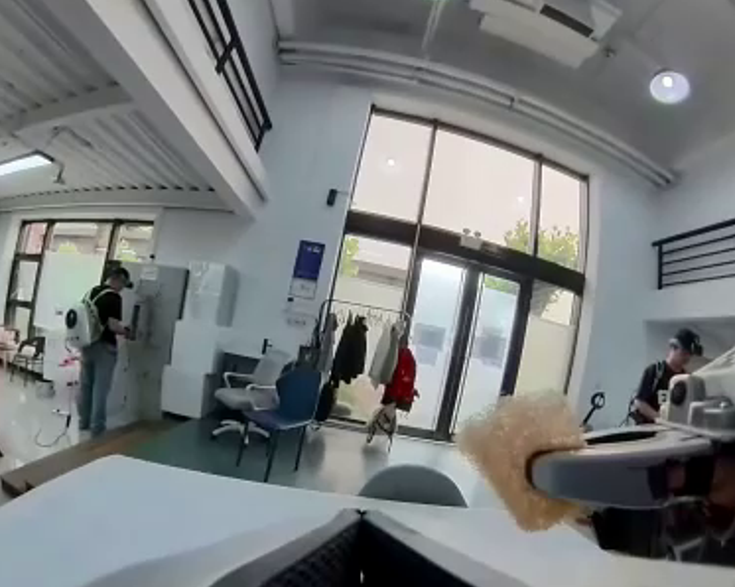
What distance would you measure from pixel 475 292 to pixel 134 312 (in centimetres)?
426.0

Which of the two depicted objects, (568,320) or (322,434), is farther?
(568,320)

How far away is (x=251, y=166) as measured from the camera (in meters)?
3.085

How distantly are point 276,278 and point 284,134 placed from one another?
2.068 metres

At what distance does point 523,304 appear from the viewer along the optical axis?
404.7cm

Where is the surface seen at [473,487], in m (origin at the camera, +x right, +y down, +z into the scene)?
(1.027, 1.767, 2.296)

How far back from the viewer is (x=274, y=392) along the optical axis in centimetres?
246.1

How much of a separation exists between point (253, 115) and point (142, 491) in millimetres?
4185

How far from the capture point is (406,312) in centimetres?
386.8

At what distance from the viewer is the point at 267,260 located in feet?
11.719

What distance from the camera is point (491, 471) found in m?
0.152

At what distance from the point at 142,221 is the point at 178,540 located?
16.060 feet

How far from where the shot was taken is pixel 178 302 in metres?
2.985

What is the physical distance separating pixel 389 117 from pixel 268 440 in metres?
4.758

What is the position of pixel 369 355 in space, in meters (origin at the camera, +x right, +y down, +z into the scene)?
(0.025, 0.738, 3.506)

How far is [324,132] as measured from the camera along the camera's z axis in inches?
158.32

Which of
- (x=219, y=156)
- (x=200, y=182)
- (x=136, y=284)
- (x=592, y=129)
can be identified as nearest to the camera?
(x=219, y=156)

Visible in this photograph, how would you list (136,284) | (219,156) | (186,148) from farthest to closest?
(136,284), (219,156), (186,148)

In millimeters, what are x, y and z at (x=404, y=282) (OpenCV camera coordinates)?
(492, -150, 3966)

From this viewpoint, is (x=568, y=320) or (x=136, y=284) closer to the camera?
(x=136, y=284)

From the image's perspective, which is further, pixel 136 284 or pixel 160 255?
pixel 160 255

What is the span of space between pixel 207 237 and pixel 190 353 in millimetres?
1558

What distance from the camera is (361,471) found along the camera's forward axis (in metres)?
2.380
